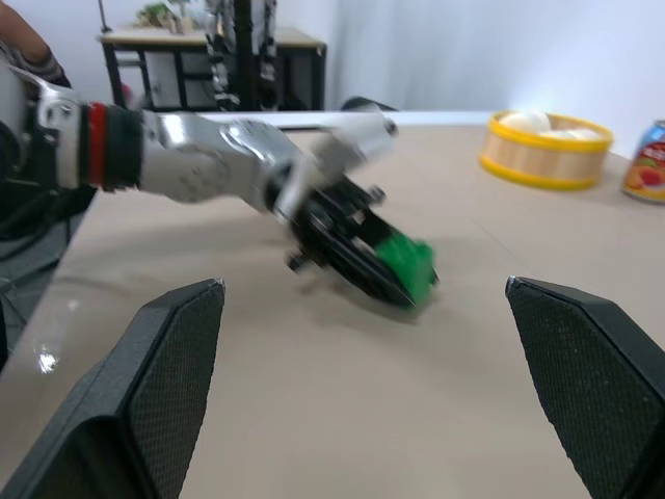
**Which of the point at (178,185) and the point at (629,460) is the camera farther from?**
the point at (178,185)

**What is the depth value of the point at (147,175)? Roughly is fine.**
293 millimeters

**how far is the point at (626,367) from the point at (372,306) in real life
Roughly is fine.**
232 millimeters

